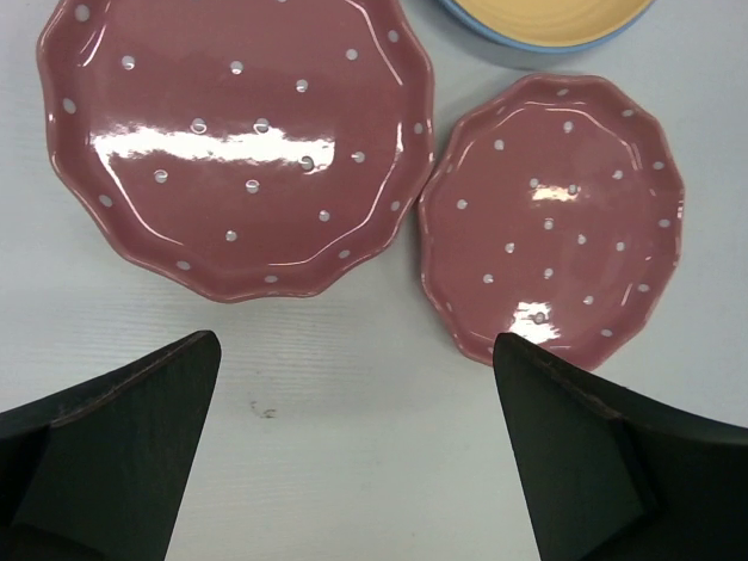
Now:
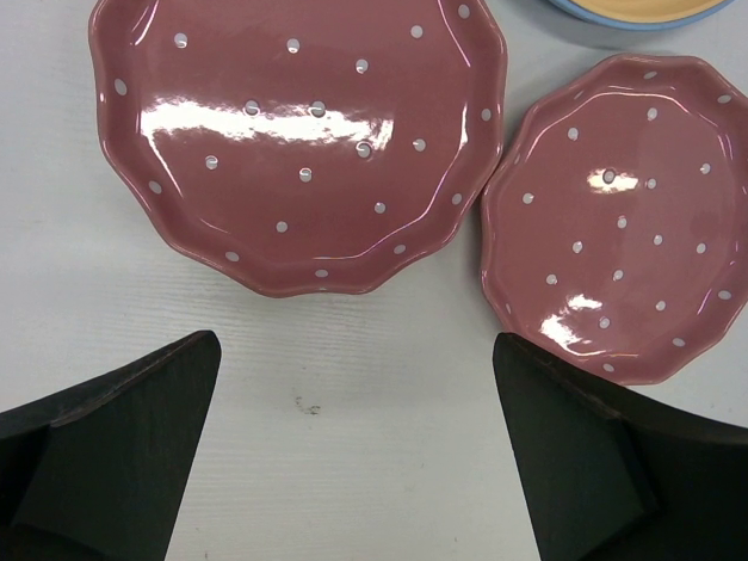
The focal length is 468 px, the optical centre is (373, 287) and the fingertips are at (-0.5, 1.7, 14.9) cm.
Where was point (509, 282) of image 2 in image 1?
[449, 283]
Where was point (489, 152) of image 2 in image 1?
[423, 162]
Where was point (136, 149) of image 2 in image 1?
[86, 165]
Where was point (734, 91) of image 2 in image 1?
[635, 106]
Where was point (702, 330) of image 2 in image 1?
[626, 320]
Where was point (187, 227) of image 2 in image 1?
[139, 238]
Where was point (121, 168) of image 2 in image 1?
[70, 183]
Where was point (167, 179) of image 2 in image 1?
[117, 193]
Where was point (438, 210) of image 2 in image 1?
[378, 217]
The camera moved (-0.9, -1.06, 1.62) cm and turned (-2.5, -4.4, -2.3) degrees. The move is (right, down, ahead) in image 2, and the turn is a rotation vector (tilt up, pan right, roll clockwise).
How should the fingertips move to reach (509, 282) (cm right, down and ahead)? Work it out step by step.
Same point in image 1: (449, 283)
Lens distortion: small
Corrected for the turn = (449, 283) rotated by (2.5, 4.4, 2.3) degrees = (487, 266)
Parallax in x = 487 − 509 = -22 px
Pixels from centre = 487 − 373 = 114 px
Depth = (focal length × move right − pixels from centre × move ahead) ÷ parallax = (468 × (-0.9) − 114 × 1.62) ÷ (-22) = (-421.2 − 184.68) ÷ (-22) = -605.88 ÷ (-22) = 27.5 cm
Right of the camera = (x − centre x) × depth ÷ focal length = (509 − 373) × 27.5 ÷ 468 = 8.0 cm
Down from the camera = (y − centre y) × depth ÷ focal length = (282 − 287) × 27.5 ÷ 468 = -0.3 cm
Offset = (right, down, depth) − fingertips = (8.0, -0.3, 27.5) − (-0.5, 1.7, 14.9) = (8.5, -2.0, 12.6) cm
If I closed now, would that point be between the fingertips? no
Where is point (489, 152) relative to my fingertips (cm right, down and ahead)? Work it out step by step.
Same point in image 1: (423, 162)
Lens distortion: small
Corrected for the turn = (423, 162) rotated by (2.5, 4.4, 2.3) degrees = (466, 141)
Parallax in x = 466 − 489 = -23 px
Pixels from centre = 466 − 373 = 93 px
Depth = (focal length × move right − pixels from centre × move ahead) ÷ parallax = (468 × (-0.9) − 93 × 1.62) ÷ (-23) = (-421.2 − 150.66) ÷ (-23) = -571.86 ÷ (-23) = 24.9 cm
Right of the camera = (x − centre x) × depth ÷ focal length = (489 − 373) × 24.9 ÷ 468 = 6.2 cm
Down from the camera = (y − centre y) × depth ÷ focal length = (152 − 287) × 24.9 ÷ 468 = -7.2 cm
Offset = (right, down, depth) − fingertips = (6.2, -7.2, 24.9) − (-0.5, 1.7, 14.9) = (6.7, -8.9, 10.0) cm
If I closed now, would that point be between the fingertips? no
